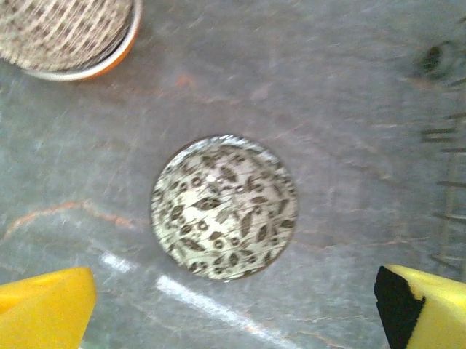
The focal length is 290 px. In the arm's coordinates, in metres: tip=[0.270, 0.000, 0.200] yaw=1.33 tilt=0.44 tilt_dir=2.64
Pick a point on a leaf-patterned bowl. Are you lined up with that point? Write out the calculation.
Leaf-patterned bowl: pixel (224, 207)
Where the gripper would land: (211, 205)
Offset right in the picture ≈ 0.013 m
Offset up in the picture ≈ -0.003 m
Picture right, in the arm's axes = (cos(yaw), sin(yaw)) = (cos(1.33), sin(1.33)) = (0.238, 0.971)
Picture up, in the arm's axes = (-sin(yaw), cos(yaw)) = (-0.971, 0.238)
Move = offset right × picture right + offset up × picture up = 0.013 × (0.238, 0.971) + (-0.003) × (-0.971, 0.238) = (0.006, 0.012) m
New position = tip + move = (0.270, 0.000) + (0.006, 0.012) = (0.276, 0.012) m
Distance to move = √(0.006² + 0.012²) = 0.013 m
Lined up (within 0.02 m)? 0.013 < 0.02, so yes
